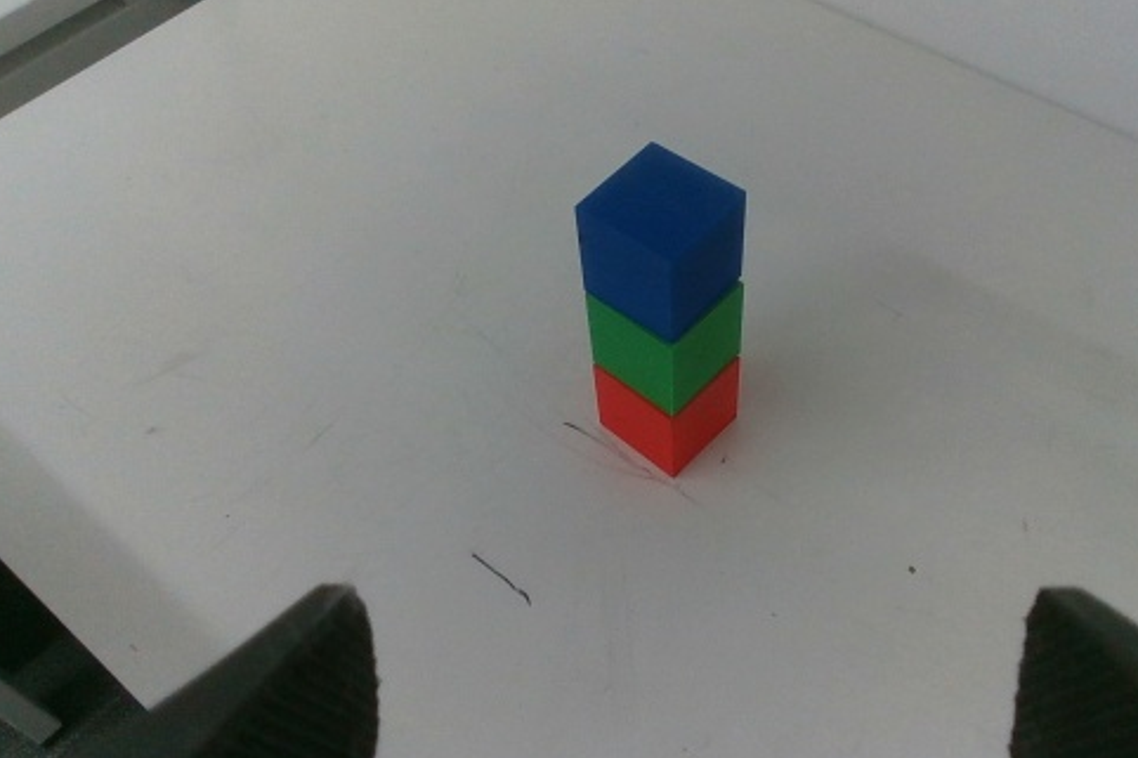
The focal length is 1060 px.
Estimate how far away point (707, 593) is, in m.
0.487
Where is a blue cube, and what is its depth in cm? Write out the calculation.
Position in the image: (659, 218)
Opposite edges: (590, 194), (732, 283)
Span in pixels = √((732 − 590)² + (283 − 194)²) = 168 px
Real span ≈ 6.9 cm
Depth = focal length × real span ÷ span in pixels = 1060 × 6.9 ÷ 168 = 43.5 cm
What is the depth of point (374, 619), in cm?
48.7
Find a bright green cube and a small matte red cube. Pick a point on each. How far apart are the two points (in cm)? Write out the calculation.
Bright green cube: at (666, 371), depth ≈ 45.5 cm
Small matte red cube: at (671, 440), depth ≈ 49.7 cm
Offset in the image plane ≈ 3.2 cm
Depth offset = 49.7 − 45.5 = 4.2 cm
Straight-line distance = √(offset in the image plane² + depth offset²) = √(3.2² + 4.2²) = 5.3 cm
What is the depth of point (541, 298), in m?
0.602
